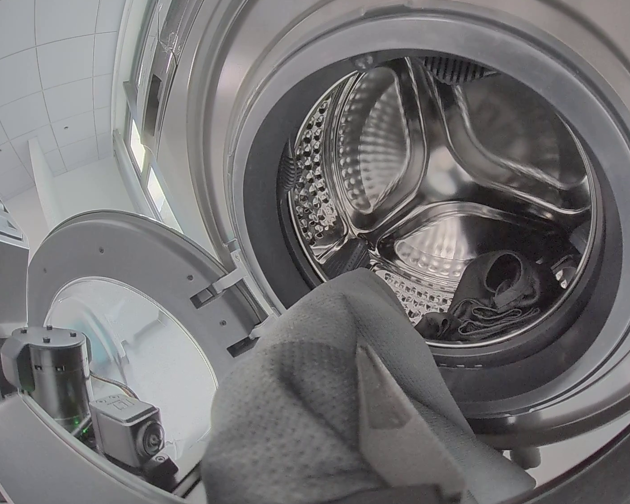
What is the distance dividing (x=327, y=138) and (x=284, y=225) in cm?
26.4

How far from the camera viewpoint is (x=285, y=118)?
0.158 meters

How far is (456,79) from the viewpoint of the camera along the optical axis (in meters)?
0.103

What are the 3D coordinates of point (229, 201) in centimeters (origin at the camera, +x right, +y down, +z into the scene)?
(-8.5, -4.8, 22.1)

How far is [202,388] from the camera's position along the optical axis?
28.3 cm

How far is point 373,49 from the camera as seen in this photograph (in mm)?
76

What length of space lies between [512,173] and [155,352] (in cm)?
55.9

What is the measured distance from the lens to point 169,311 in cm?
26.6

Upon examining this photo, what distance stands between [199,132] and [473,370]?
37.4 centimetres

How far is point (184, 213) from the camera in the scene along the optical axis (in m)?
0.328

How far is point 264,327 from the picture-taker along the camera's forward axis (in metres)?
0.305

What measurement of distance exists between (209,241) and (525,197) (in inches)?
18.69

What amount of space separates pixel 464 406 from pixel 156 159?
19.75 inches

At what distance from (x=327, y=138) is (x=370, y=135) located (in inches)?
3.58

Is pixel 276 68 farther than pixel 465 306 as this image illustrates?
No

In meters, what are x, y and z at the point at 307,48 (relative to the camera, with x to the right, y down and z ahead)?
(-0.006, -0.104, 0.093)

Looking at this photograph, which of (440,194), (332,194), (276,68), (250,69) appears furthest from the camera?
(332,194)

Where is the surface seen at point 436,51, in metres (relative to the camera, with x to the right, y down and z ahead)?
(0.047, -0.077, 0.062)

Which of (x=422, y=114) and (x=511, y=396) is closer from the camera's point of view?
(x=511, y=396)

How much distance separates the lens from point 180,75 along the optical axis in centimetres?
16.8

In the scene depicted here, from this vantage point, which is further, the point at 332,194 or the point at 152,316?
the point at 332,194

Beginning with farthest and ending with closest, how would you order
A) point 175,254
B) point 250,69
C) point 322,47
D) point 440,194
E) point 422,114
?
point 440,194
point 422,114
point 175,254
point 250,69
point 322,47

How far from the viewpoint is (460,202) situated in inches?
13.15
